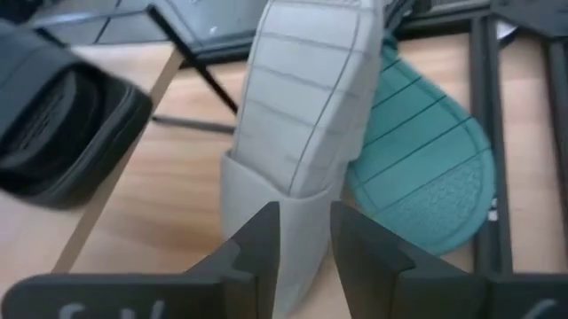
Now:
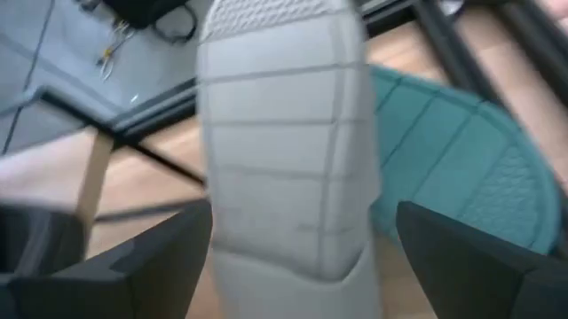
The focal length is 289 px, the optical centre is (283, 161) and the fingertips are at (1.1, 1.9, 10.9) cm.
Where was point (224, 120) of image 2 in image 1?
[263, 66]
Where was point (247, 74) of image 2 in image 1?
[289, 37]
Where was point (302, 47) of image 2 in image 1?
[332, 28]
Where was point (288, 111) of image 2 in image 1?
[306, 73]
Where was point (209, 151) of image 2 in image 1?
[246, 88]
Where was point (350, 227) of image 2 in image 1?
[321, 167]
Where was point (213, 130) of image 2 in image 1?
[253, 72]
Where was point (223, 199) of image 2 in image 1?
[242, 125]
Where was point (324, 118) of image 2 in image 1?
[327, 85]
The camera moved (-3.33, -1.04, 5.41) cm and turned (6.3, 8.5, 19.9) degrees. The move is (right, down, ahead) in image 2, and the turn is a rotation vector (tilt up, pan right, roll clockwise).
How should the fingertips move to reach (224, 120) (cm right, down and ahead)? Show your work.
In image 1: (263, 66)
Lens distortion: small
Without the rotation = (263, 66) rotated by (-6.3, -8.5, -19.9) degrees = (195, 117)
Shift in x = 195 − 224 = -29 px
Pixels from centre = 195 − 283 = -88 px
Depth = (focal length × move right − pixels from centre × move ahead) / shift = (289 × (-3.33) − (-88) × 5.41) / (-29) = (-962.37 − (-476.08)) / (-29) = -486.29 / (-29) = 16.8 cm
Right of the camera = (x − centre x) × depth / focal length = (224 − 283) × 16.8 / 289 = -3.4 cm
Down from the camera = (y − centre y) × depth / focal length = (120 − 161) × 16.8 / 289 = -2.4 cm
From the fingertips = (right, down, depth) − fingertips = (-3.4, -2.4, 16.8) − (1.1, 1.9, 10.9) = (-4.5, -4.3, 5.9) cm
Between the fingers? no
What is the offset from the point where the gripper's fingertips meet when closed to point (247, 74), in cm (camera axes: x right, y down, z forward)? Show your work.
In image 1: (289, 37)
Lens distortion: small
Without the rotation = (289, 37) rotated by (-6.3, -8.5, -19.9) degrees = (211, 83)
Shift in x = 211 − 247 = -36 px
Pixels from centre = 211 − 283 = -72 px
Depth = (focal length × move right − pixels from centre × move ahead) / shift = (289 × (-3.33) − (-72) × 5.41) / (-36) = (-962.37 − (-389.52)) / (-36) = -572.85 / (-36) = 15.9 cm
Right of the camera = (x − centre x) × depth / focal length = (247 − 283) × 15.9 / 289 = -2.0 cm
Down from the camera = (y − centre y) × depth / focal length = (74 − 161) × 15.9 / 289 = -4.8 cm
From the fingertips = (right, down, depth) − fingertips = (-2.0, -4.8, 15.9) − (1.1, 1.9, 10.9) = (-3.1, -6.7, 5.0) cm
Between the fingers? no
